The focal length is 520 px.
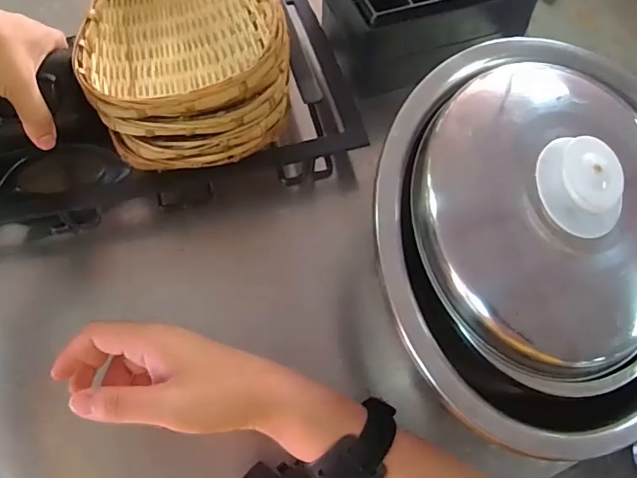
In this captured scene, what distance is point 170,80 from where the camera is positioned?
34.9 cm

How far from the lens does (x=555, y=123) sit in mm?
306

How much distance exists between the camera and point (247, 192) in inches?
16.83

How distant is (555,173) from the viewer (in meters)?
0.284

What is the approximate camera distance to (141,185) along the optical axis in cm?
40.2

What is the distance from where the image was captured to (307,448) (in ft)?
0.944

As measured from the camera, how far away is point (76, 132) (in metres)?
0.354

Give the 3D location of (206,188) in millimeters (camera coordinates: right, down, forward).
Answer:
(-90, -41, 408)

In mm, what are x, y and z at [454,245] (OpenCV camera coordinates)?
(76, 6, 281)

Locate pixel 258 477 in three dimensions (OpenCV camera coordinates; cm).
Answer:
(-2.7, 14.8, 29.7)

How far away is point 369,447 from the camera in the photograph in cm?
28.2

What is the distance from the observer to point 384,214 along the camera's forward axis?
11.41 inches
